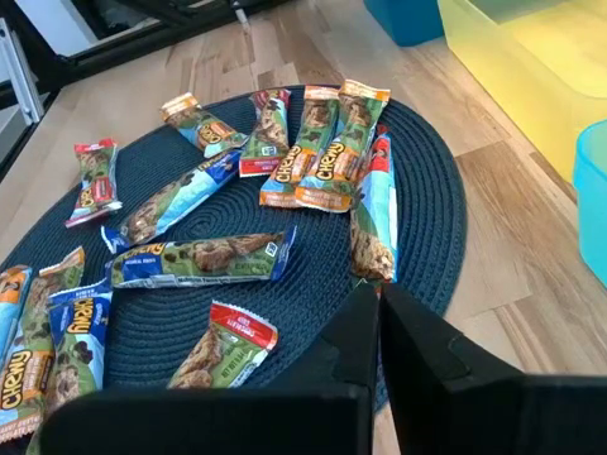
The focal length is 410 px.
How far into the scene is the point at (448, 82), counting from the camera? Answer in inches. Its depth is about 13.5 in.
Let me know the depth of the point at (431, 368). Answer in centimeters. The depth is 6.0 cm.
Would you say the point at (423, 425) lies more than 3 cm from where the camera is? yes
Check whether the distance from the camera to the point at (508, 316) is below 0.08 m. no
